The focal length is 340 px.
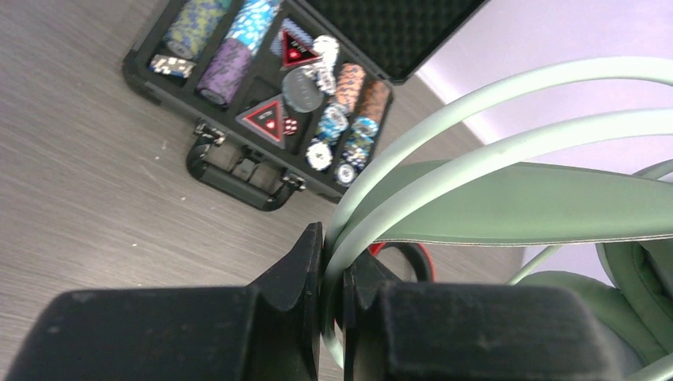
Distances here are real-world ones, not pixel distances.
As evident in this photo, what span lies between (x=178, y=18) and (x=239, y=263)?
29.5 cm

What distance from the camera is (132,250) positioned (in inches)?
14.97

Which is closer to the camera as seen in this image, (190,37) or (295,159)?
(190,37)

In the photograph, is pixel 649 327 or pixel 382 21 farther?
pixel 382 21

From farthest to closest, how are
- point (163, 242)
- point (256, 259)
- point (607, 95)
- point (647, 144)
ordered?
point (647, 144), point (607, 95), point (256, 259), point (163, 242)

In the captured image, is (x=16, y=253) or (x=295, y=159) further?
(x=295, y=159)

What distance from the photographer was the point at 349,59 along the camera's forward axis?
51.1 centimetres

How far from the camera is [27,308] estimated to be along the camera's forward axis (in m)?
0.327

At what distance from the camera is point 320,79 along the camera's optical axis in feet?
1.516

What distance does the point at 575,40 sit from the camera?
53.6cm

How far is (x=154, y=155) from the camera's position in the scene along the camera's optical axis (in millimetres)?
399

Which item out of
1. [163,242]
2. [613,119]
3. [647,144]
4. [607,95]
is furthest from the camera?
[647,144]

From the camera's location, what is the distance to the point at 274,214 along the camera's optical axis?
48.3 centimetres

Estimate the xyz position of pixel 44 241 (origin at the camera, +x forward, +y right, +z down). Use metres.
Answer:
(0.337, -0.290, 0.049)

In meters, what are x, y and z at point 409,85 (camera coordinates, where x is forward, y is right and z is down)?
(0.667, 0.143, -0.209)

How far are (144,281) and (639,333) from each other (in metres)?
0.431

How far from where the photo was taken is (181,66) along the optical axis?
36.0 centimetres

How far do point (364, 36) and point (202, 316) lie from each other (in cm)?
54.5

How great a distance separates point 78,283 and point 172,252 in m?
0.093

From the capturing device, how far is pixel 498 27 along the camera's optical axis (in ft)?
1.844

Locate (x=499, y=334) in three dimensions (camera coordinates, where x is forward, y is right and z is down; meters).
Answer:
(0.034, 0.016, 0.014)

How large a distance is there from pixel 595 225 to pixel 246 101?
39.3 centimetres

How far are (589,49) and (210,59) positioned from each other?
57.4cm
